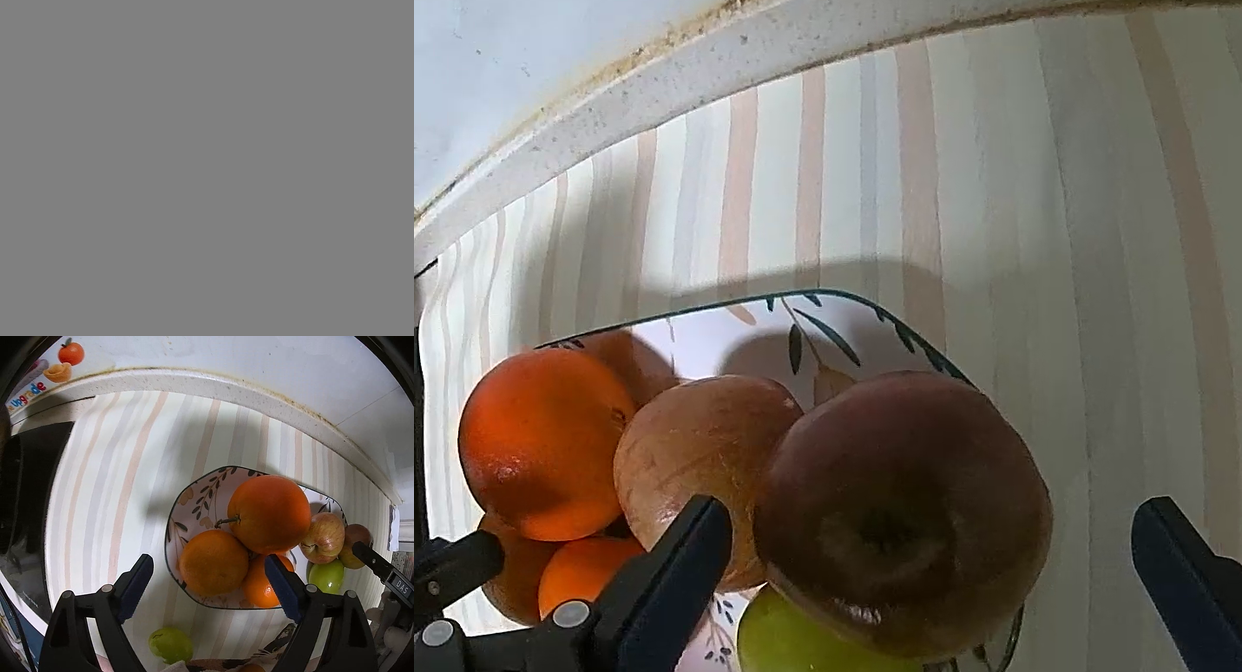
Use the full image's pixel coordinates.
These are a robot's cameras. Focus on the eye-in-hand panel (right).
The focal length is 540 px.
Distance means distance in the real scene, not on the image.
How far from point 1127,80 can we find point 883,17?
10.0 centimetres

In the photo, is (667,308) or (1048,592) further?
(667,308)

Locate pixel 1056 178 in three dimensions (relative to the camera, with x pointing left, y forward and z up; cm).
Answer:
(-7.6, 16.6, 5.5)

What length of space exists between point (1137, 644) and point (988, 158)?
176 mm

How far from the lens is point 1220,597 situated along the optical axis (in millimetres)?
60

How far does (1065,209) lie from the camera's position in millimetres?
163

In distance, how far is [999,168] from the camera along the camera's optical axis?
17.6cm

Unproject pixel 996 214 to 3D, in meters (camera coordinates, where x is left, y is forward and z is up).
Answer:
(-0.057, 0.174, 0.042)

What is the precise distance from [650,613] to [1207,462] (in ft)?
0.510

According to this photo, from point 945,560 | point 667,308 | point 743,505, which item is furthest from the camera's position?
point 667,308

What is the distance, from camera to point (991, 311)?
0.170 metres

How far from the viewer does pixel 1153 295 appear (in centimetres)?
14.6

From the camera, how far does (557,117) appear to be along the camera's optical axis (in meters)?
0.247

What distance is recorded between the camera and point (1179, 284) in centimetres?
14.3

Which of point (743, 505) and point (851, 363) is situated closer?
point (743, 505)

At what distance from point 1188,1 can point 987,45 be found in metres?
0.088

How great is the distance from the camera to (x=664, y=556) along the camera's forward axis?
3.53 inches

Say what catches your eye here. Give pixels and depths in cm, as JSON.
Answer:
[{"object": "dark apple", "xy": [903, 515], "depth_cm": 8.9}]
